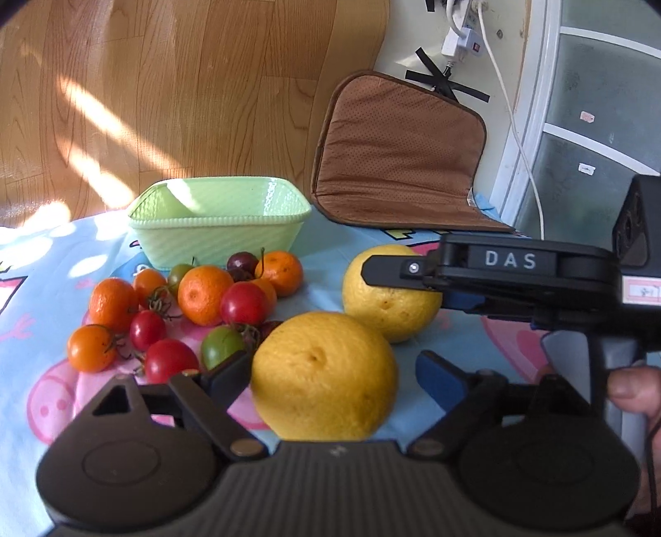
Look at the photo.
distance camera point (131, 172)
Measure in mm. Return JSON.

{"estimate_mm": 368}

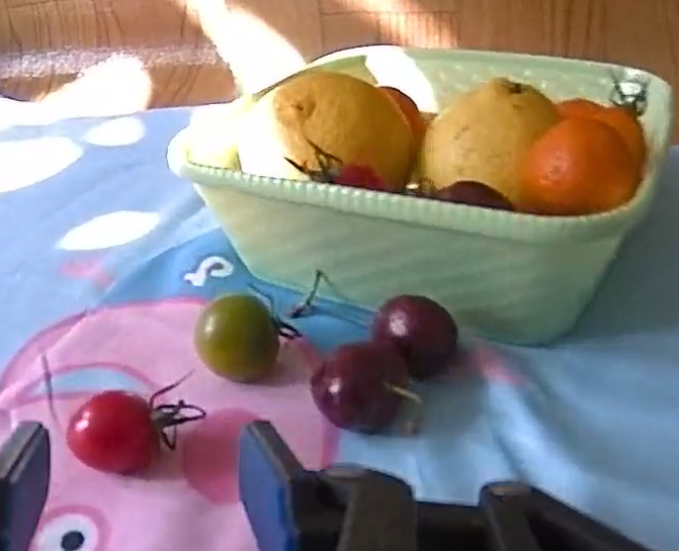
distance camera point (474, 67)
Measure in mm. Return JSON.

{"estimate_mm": 365}

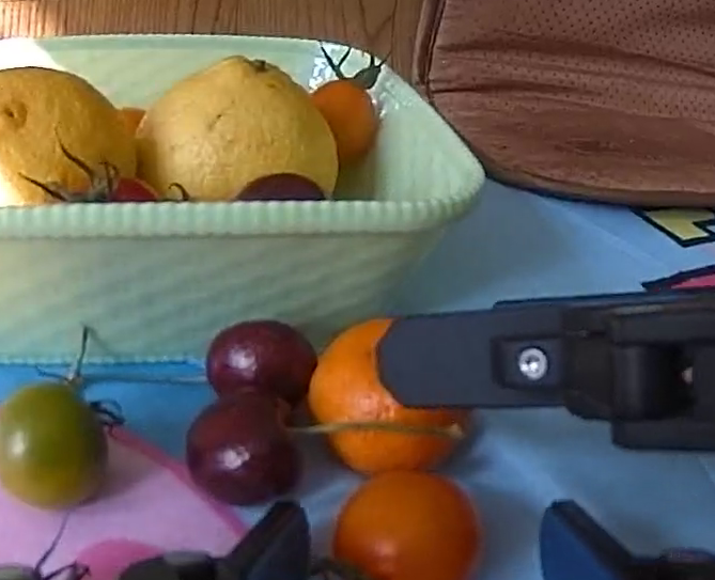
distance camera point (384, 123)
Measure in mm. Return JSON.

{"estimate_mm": 284}

